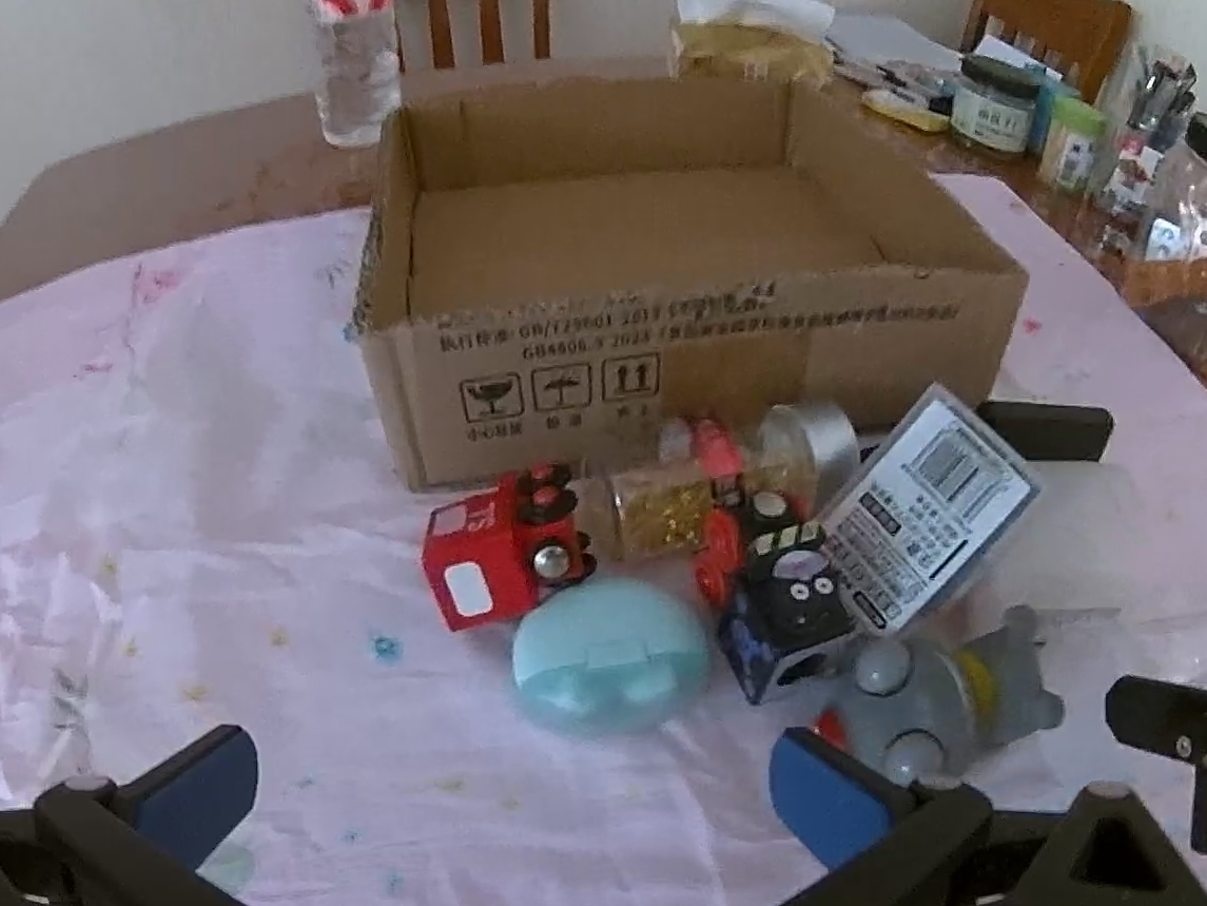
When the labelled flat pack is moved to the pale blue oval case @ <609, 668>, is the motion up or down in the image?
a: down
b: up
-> a
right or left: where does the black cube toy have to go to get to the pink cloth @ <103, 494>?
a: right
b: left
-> b
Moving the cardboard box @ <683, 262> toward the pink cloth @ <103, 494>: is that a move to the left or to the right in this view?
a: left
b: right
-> a
